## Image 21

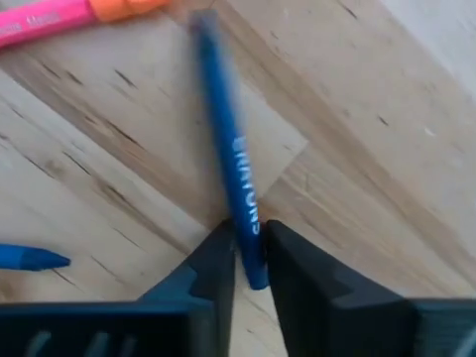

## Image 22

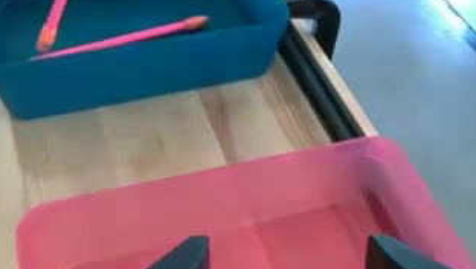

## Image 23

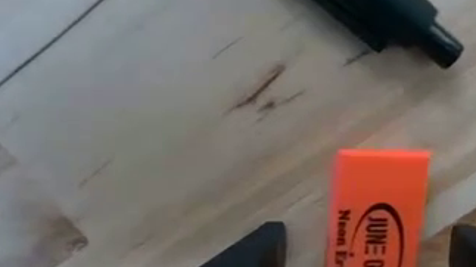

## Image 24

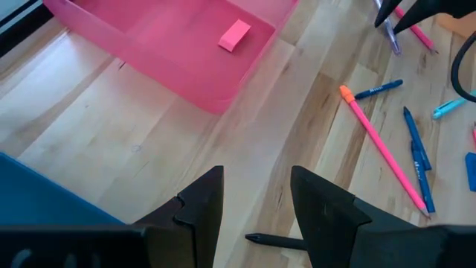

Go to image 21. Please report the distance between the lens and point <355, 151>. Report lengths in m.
about 0.102 meters
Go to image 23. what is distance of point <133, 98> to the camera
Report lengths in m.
about 0.100 meters
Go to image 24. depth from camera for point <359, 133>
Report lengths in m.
about 0.303 meters
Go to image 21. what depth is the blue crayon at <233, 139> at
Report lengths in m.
about 0.091 meters
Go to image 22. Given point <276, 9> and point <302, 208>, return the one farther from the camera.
point <276, 9>
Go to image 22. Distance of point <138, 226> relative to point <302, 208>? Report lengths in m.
about 0.129 meters
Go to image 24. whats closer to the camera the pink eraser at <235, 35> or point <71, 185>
point <71, 185>
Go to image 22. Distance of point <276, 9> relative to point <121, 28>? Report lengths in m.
about 0.161 meters
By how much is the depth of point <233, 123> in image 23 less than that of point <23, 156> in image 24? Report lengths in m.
0.130 meters
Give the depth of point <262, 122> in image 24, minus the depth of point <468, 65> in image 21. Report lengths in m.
0.185 meters
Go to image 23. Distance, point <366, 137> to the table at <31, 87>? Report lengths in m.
about 0.066 meters
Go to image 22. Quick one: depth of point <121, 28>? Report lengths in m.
about 0.507 meters
